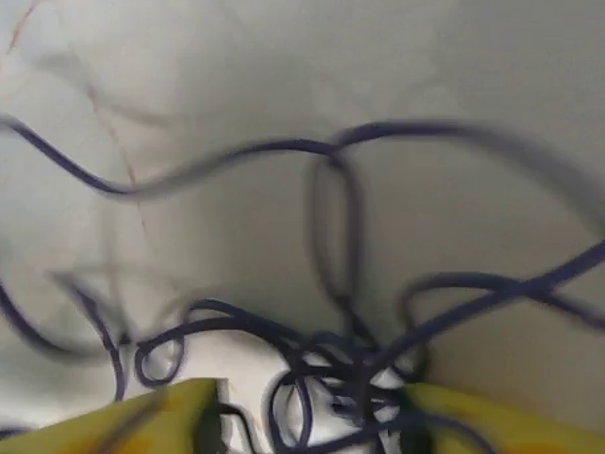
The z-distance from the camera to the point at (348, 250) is nine centimetres.
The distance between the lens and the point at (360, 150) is eight centimetres.
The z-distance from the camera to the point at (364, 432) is ten centimetres.
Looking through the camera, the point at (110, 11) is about nine centimetres away.
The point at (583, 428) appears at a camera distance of eight centimetres.
